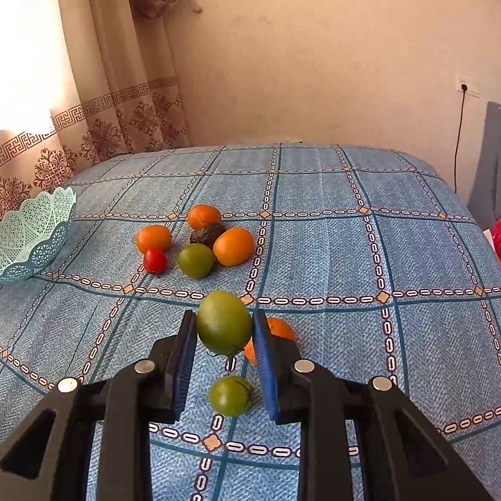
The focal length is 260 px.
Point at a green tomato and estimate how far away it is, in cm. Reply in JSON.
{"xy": [230, 394], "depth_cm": 14.9}
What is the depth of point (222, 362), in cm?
19.2
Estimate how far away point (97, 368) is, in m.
0.20
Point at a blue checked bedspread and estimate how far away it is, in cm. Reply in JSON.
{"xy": [384, 276], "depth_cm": 21.6}
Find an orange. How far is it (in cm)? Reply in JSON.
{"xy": [232, 248], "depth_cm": 25.5}
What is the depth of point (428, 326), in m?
0.16
